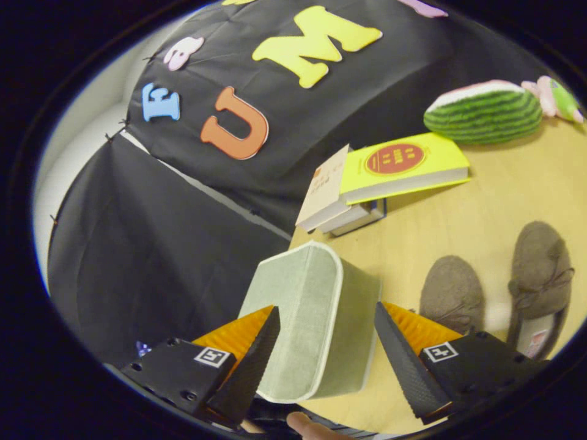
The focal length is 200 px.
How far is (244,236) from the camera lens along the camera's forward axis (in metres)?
1.06

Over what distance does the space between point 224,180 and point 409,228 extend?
93.8 centimetres

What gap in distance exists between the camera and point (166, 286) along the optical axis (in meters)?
0.83

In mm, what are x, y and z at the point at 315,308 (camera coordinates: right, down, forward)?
(23, 123, 215)

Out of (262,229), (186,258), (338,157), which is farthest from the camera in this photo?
(262,229)

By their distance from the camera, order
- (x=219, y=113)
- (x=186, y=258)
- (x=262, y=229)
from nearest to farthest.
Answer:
(x=219, y=113), (x=186, y=258), (x=262, y=229)

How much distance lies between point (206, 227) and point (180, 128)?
0.65 metres

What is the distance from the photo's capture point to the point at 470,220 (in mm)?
221

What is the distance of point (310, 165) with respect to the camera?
2.482ft

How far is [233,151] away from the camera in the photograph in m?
0.83

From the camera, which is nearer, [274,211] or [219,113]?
[219,113]

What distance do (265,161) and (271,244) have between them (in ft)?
1.74

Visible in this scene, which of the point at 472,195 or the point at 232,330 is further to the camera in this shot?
the point at 472,195

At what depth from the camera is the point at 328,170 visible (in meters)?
0.57

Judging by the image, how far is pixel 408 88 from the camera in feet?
1.21

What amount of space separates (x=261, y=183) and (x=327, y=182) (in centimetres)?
49.8

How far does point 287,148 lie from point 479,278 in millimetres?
756

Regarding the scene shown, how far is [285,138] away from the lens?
27.41 inches

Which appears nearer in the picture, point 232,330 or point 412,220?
point 232,330

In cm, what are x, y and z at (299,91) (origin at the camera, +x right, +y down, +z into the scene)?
(-0.1, -49.1, 52.4)

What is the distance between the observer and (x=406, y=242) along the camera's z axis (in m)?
0.32

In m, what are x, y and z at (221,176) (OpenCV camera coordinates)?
(-0.396, -0.262, 0.988)

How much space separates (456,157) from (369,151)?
225 millimetres
